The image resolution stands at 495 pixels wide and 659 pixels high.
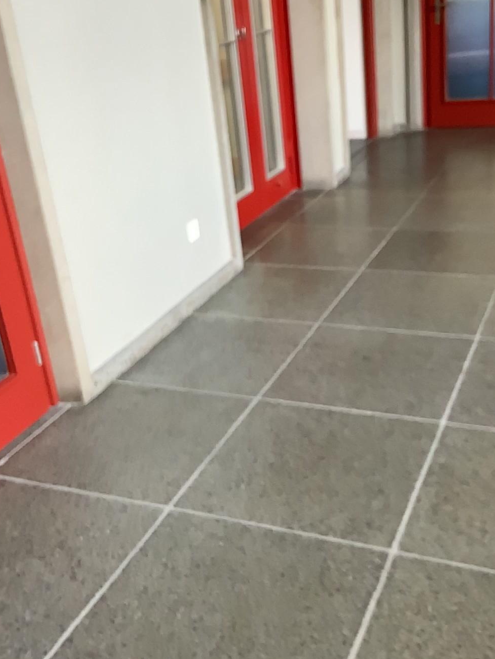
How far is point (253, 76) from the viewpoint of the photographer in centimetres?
493

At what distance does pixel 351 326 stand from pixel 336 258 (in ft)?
2.84

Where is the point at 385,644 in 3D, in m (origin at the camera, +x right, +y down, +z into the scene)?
(0.32, 0.74, 1.90)

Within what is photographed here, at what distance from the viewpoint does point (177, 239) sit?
12.4 feet

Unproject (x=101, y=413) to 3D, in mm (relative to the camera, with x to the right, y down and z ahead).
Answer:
(-546, 315, 3071)

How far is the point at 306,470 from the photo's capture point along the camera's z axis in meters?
2.58

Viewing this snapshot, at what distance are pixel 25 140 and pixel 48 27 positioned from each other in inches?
16.4

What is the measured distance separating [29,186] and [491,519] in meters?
1.85

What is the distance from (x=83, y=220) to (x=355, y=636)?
6.08 ft

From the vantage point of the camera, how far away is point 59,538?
240cm

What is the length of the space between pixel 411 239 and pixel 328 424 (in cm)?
195

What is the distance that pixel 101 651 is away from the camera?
1.97m

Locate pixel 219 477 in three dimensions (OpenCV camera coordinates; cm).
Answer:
(-9, 47, 260)

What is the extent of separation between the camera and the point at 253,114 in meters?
4.96

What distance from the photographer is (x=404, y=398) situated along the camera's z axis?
2922 millimetres

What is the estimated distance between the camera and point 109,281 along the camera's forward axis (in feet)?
10.8

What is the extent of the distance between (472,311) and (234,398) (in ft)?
3.89

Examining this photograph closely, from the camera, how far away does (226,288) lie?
4.09 meters
